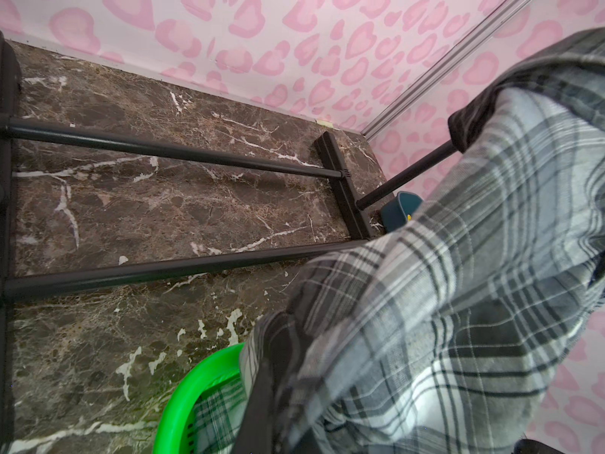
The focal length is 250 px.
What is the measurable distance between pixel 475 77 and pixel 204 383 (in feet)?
2.88

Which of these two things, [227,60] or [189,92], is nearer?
[189,92]

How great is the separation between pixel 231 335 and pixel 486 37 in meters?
0.86

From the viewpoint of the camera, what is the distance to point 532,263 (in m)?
0.12

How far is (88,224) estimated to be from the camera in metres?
0.26

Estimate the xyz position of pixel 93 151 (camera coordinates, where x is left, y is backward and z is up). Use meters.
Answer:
(0.262, -0.289, 0.088)

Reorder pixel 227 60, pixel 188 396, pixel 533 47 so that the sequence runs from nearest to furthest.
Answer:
pixel 188 396
pixel 227 60
pixel 533 47

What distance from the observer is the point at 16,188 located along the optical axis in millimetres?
223

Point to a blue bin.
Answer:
[397, 209]

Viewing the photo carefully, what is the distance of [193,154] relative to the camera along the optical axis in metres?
0.36

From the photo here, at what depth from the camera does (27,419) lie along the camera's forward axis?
0.18 metres

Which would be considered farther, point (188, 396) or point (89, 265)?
point (89, 265)

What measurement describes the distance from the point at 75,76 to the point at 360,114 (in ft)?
2.32

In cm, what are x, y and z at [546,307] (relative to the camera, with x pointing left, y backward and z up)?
(-11.0, -12.9, -3.4)

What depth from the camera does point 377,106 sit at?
0.80 meters

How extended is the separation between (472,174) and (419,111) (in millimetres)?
809

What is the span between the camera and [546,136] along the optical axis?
115 millimetres

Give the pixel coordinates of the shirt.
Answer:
(469, 295)

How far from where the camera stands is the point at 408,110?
0.83 metres
